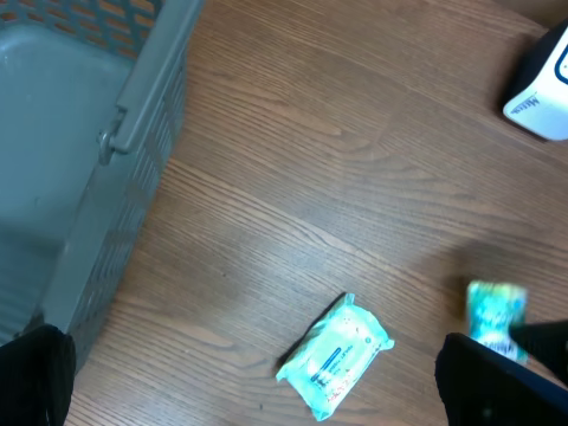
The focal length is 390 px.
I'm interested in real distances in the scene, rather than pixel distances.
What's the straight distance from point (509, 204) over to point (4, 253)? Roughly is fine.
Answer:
About 600 millimeters
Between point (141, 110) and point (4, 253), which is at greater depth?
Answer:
Point (4, 253)
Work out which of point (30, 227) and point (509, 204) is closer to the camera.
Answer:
Point (30, 227)
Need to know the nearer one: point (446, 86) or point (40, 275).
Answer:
Point (40, 275)
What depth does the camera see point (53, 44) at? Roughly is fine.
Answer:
About 426 millimeters
